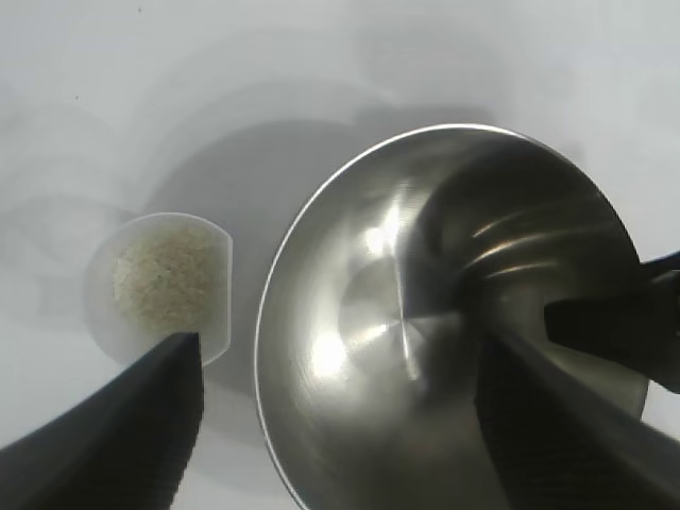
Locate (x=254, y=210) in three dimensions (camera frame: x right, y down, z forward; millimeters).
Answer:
(-55, -18, 327)

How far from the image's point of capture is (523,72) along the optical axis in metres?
0.38

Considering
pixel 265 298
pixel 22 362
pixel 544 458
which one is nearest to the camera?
pixel 544 458

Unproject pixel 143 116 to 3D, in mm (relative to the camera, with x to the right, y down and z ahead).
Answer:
(-115, -70, 311)

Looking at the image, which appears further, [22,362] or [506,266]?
[506,266]

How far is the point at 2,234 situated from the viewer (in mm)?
288

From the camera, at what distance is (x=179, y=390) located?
0.11 meters

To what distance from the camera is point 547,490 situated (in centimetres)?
9.0

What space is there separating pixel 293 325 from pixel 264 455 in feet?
0.26

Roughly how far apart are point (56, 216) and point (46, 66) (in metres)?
0.08

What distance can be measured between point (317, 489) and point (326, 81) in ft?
0.76

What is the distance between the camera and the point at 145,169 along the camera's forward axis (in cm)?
31.0

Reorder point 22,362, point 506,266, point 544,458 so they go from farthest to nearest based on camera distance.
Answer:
1. point 506,266
2. point 22,362
3. point 544,458

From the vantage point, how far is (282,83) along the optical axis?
0.34 m

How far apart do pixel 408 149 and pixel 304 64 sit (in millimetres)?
107

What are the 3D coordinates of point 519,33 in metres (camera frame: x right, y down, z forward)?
(0.119, -0.144, 0.384)

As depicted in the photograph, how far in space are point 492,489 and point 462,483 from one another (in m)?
0.02

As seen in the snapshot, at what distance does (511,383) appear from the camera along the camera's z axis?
104mm

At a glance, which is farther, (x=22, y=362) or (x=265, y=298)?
(x=22, y=362)

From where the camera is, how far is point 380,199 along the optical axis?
33.2cm

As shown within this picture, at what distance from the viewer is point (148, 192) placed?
0.31 metres

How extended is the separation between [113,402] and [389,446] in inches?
10.60

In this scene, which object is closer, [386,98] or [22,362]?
[22,362]
